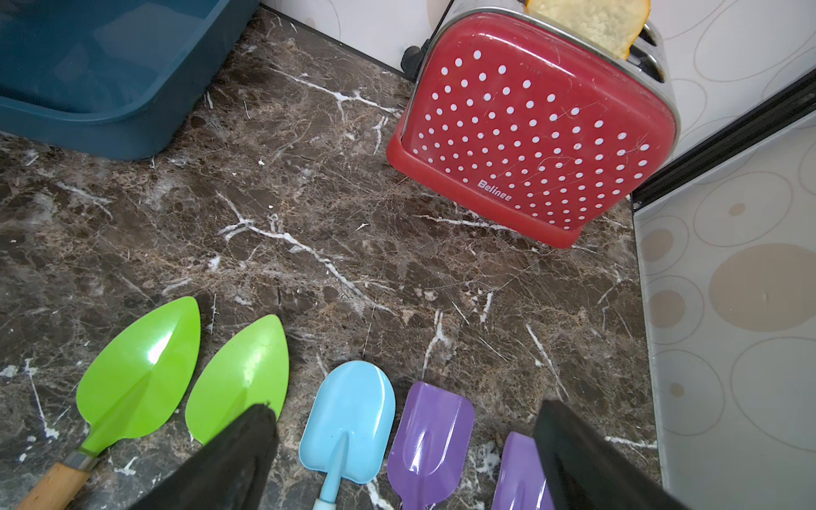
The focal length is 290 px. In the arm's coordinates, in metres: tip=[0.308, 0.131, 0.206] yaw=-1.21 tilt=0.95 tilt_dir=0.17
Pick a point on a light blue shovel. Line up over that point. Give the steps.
Light blue shovel: at (352, 410)
Spot straight below the gripper: (353, 410)
Gap right in the image ≈ -0.001 m
Gap up in the image ≈ -0.001 m
Image right, in the arm's axes = (cos(yaw), sin(yaw)) = (cos(-1.21), sin(-1.21)) = (0.353, -0.936)
Image up, in the arm's axes = (-sin(yaw), cos(yaw)) = (0.936, 0.353)
Move = gap right · image right + gap up · image up = -0.001 · (0.353, -0.936) + (-0.001) · (0.936, 0.353) = (-0.001, 0.001) m
Target = tip + move = (0.308, 0.131) + (-0.001, 0.001) = (0.307, 0.132) m
Length of the move = √((-0.001)² + 0.001²) = 0.001 m
Already lined up (within 0.02 m)? 0.001 < 0.02, so yes
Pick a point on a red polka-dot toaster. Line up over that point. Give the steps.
Red polka-dot toaster: at (530, 140)
Spot straight below the gripper: (353, 410)
Gap right in the image ≈ 0.139 m
Gap up in the image ≈ 0.222 m
Image right, in the arm's axes = (cos(yaw), sin(yaw)) = (cos(-1.21), sin(-1.21)) = (0.353, -0.936)
Image up, in the arm's axes = (-sin(yaw), cos(yaw)) = (0.936, 0.353)
Move = gap right · image right + gap up · image up = 0.139 · (0.353, -0.936) + 0.222 · (0.936, 0.353) = (0.257, -0.052) m
Target = tip + move = (0.308, 0.131) + (0.257, -0.052) = (0.565, 0.079) m
Length of the move = √(0.257² + (-0.052)²) = 0.262 m
Already lined up (within 0.02 m)? 0.262 ≥ 0.02, so no
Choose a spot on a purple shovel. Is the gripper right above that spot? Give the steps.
Purple shovel: at (429, 429)
Spot straight below the gripper: (353, 410)
Gap right in the image ≈ 0.069 m
Gap up in the image ≈ -0.014 m
Image right, in the arm's axes = (cos(yaw), sin(yaw)) = (cos(-1.21), sin(-1.21)) = (0.353, -0.936)
Image up, in the arm's axes = (-sin(yaw), cos(yaw)) = (0.936, 0.353)
Move = gap right · image right + gap up · image up = 0.069 · (0.353, -0.936) + (-0.014) · (0.936, 0.353) = (0.011, -0.070) m
Target = tip + move = (0.308, 0.131) + (0.011, -0.070) = (0.319, 0.061) m
Length of the move = √(0.011² + (-0.070)²) = 0.071 m
Lined up (within 0.02 m)? 0.071 ≥ 0.02, so no
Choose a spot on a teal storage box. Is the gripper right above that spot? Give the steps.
Teal storage box: at (89, 128)
Spot straight below the gripper: (353, 410)
Gap right in the image ≈ -0.242 m
Gap up in the image ≈ 0.192 m
Image right, in the arm's axes = (cos(yaw), sin(yaw)) = (cos(-1.21), sin(-1.21)) = (0.353, -0.936)
Image up, in the arm's axes = (-sin(yaw), cos(yaw)) = (0.936, 0.353)
Move = gap right · image right + gap up · image up = -0.242 · (0.353, -0.936) + 0.192 · (0.936, 0.353) = (0.094, 0.294) m
Target = tip + move = (0.308, 0.131) + (0.094, 0.294) = (0.402, 0.425) m
Length of the move = √(0.094² + 0.294²) = 0.309 m
Lined up (within 0.02 m)? 0.309 ≥ 0.02, so no
